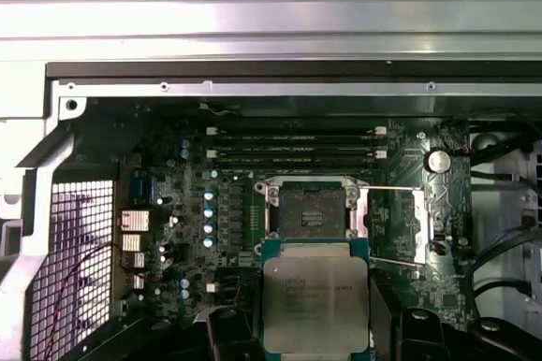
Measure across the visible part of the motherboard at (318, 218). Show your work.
Actual span ≈ 30.1 cm
Edges: (122, 214), (471, 222)
Span in pixels = √((471 - 122)² + (222 - 214)²) = 349 px
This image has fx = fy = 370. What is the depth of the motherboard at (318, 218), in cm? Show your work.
Depth = focal length × actual span / span in pixels = 370 × 30.1 / 349 = 31.9 cm
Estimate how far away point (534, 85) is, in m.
0.187
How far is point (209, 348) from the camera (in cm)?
9.7
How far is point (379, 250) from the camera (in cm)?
33.1
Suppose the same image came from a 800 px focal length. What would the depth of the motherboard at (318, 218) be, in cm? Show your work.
Depth = focal length × actual span / span in pixels = 800 × 30.1 / 349 = 69.0 cm
